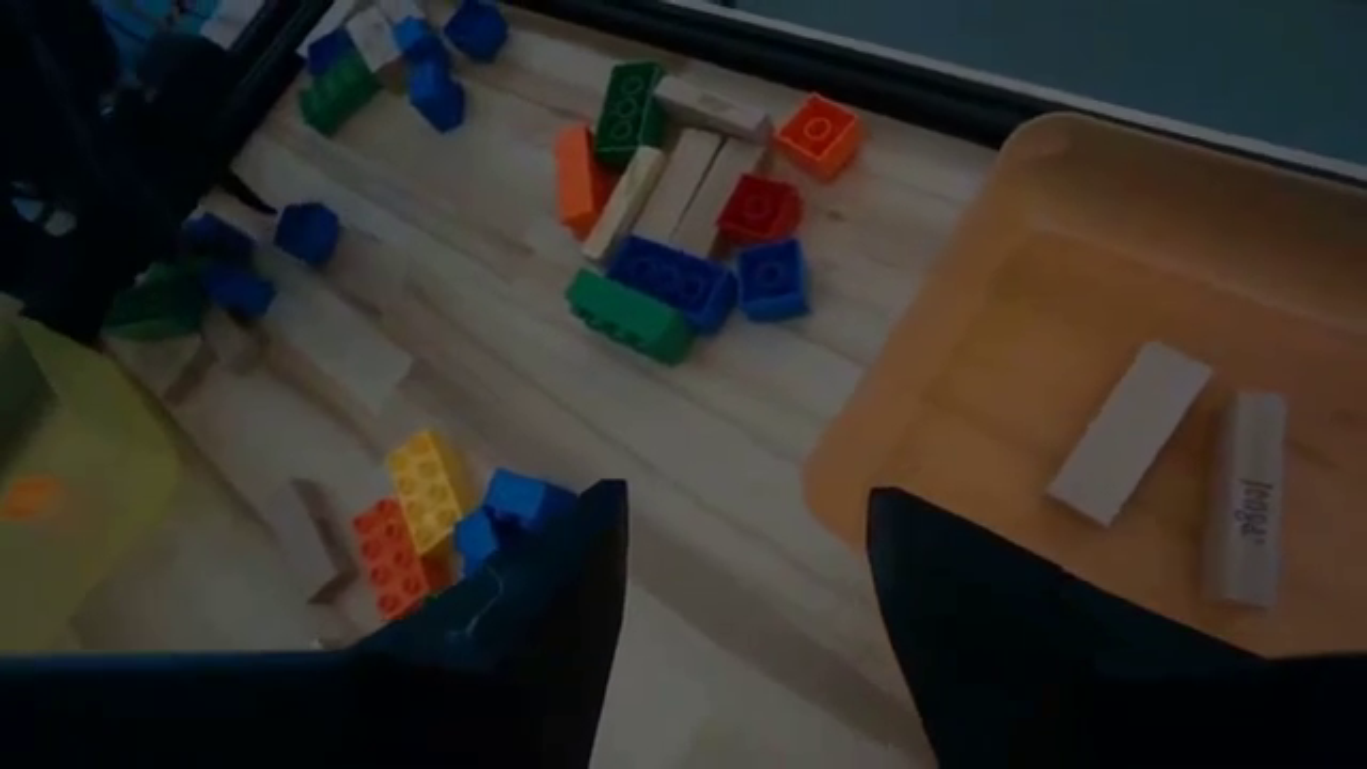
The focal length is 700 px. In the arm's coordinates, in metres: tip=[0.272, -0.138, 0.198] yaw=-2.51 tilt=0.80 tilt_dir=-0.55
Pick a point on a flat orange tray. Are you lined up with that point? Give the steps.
Flat orange tray: pixel (1004, 321)
Where the gripper would land if it went straight down: (901, 601)
Gap right in the image ≈ 0.057 m
Gap up in the image ≈ 0.120 m
Image right, in the arm's axes = (cos(yaw), sin(yaw)) = (cos(-2.51), sin(-2.51)) = (-0.807, -0.590)
Image up, in the arm's axes = (-sin(yaw), cos(yaw)) = (0.590, -0.807)
Move = gap right · image right + gap up · image up = 0.057 · (-0.807, -0.590) + 0.120 · (0.590, -0.807) = (0.025, -0.130) m
Goal = tip + move = (0.272, -0.138) + (0.025, -0.130) = (0.297, -0.268) m
Distance to move = √(0.025² + (-0.130)²) = 0.132 m
Lined up (within 0.02 m)? 0.132 ≥ 0.02, so no
